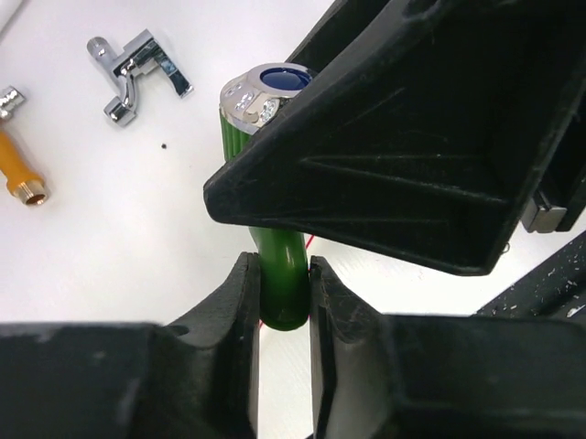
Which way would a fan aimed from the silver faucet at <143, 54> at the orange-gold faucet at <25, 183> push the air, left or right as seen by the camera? Left.
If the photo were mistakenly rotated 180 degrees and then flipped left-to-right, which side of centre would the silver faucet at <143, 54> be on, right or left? Left.
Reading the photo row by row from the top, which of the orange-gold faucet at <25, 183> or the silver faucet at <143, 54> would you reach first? The silver faucet.
